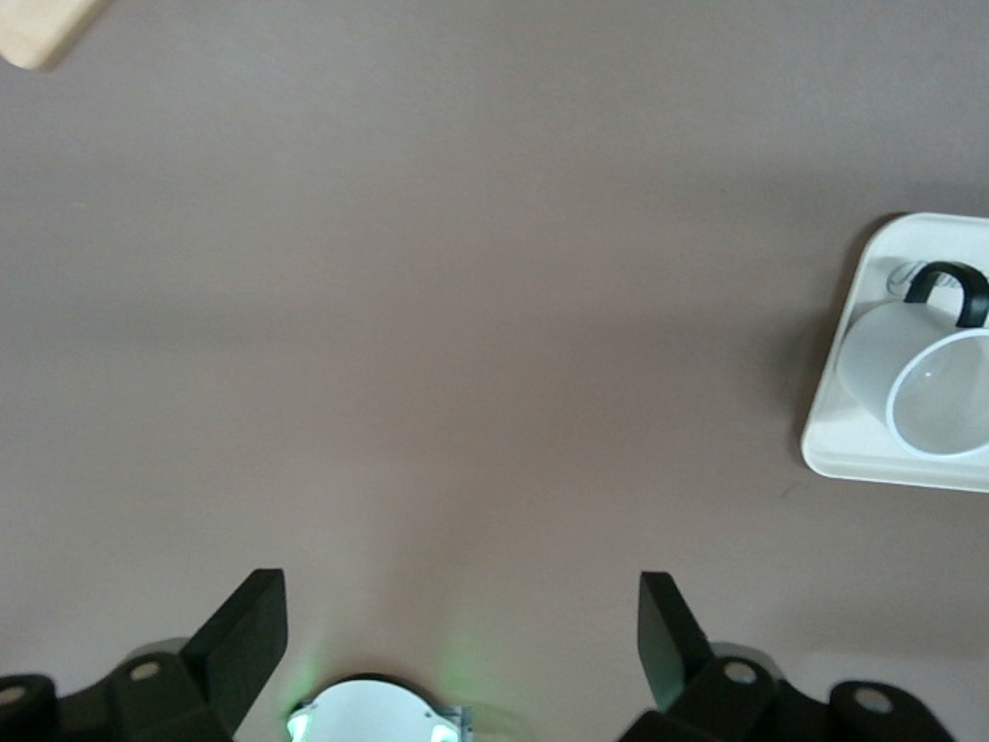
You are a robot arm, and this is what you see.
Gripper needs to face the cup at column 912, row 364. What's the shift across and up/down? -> 27.7 cm right, then 5.1 cm up.
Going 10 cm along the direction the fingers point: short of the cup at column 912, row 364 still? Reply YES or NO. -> YES.
